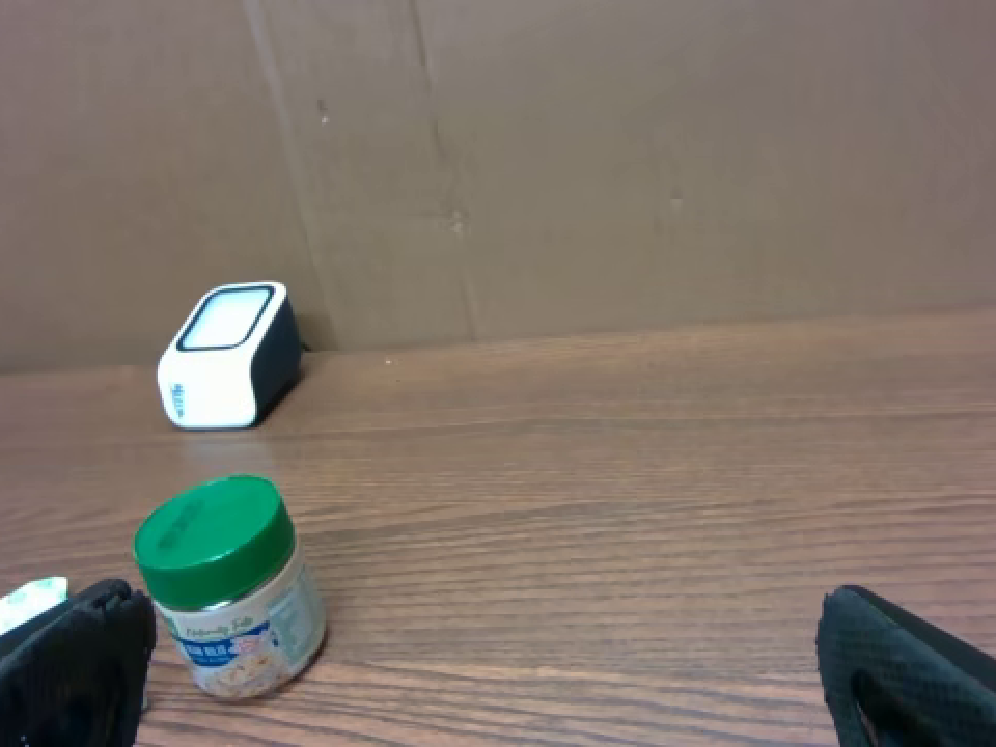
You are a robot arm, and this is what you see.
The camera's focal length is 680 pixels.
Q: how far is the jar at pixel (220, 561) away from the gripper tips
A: 222 millimeters from the fingertips.
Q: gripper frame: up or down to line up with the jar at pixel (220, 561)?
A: You'd move down.
